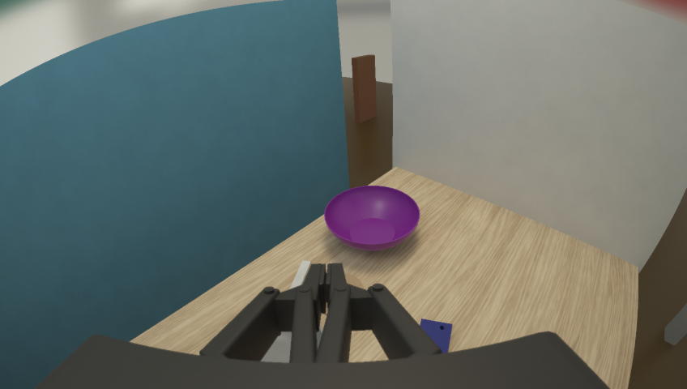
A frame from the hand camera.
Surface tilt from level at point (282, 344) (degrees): 2
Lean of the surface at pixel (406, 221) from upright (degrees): 47
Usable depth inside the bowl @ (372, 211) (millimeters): 53
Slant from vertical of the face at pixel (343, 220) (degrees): 51
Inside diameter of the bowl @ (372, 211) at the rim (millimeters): 178
